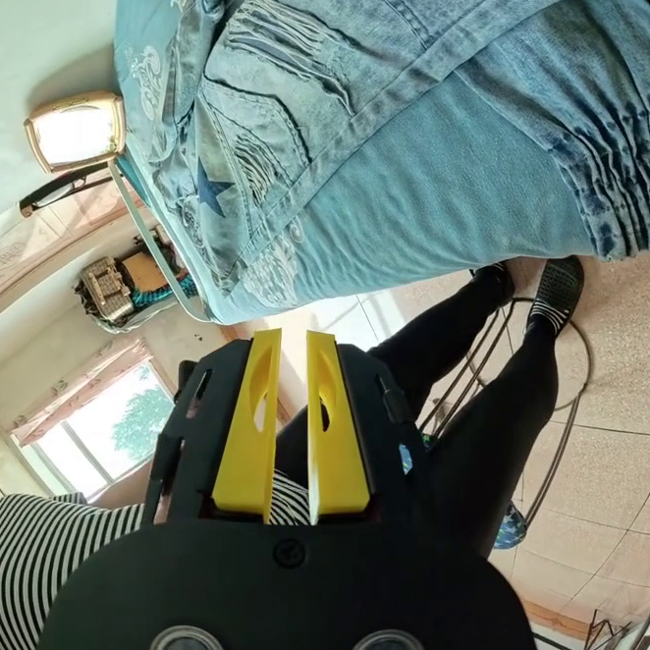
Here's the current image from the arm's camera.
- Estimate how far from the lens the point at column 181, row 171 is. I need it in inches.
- approx. 20.5 in
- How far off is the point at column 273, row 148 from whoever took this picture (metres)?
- approx. 0.324 m
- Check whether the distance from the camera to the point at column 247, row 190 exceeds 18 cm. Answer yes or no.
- yes
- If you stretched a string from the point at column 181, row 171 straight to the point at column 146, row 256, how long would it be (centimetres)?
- approx. 215.0 cm
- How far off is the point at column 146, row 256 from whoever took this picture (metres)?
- approx. 2.188 m
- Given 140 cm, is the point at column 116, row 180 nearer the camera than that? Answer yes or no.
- yes
